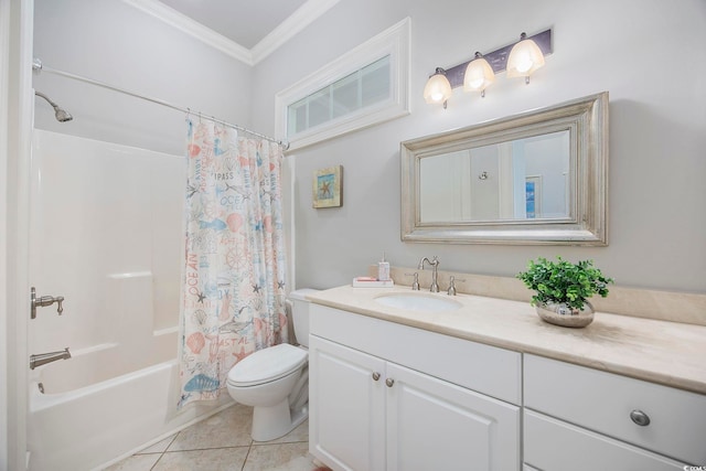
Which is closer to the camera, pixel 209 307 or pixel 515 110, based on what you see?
pixel 515 110

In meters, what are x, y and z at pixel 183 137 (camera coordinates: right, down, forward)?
(-1.42, -0.82, 2.24)

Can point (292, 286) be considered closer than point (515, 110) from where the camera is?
No

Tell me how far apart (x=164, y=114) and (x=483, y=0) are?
230cm

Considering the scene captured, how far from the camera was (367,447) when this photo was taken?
3.56 ft

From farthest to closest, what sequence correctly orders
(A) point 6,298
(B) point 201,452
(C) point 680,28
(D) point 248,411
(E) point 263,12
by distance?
(E) point 263,12 > (D) point 248,411 > (B) point 201,452 > (C) point 680,28 > (A) point 6,298

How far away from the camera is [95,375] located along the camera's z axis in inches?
69.8

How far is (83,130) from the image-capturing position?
179 centimetres

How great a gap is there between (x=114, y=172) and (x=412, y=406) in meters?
2.34

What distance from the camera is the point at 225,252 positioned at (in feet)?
5.50

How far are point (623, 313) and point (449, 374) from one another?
2.28 ft

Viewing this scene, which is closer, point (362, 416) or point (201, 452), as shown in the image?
point (362, 416)

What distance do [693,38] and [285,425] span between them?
2422mm

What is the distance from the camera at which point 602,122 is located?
1.00 meters

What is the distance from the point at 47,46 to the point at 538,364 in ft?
9.89

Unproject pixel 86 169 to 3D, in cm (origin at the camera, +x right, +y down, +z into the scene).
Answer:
(-176, -44, 176)

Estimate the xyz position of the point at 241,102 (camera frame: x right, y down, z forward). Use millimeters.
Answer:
(-1080, -1287, 2582)

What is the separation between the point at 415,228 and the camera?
1516mm

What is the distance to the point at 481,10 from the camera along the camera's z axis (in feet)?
4.25

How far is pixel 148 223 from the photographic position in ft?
6.61

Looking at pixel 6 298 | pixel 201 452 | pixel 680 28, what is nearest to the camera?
pixel 6 298

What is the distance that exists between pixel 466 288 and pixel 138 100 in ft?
8.56

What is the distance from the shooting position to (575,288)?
0.82 metres
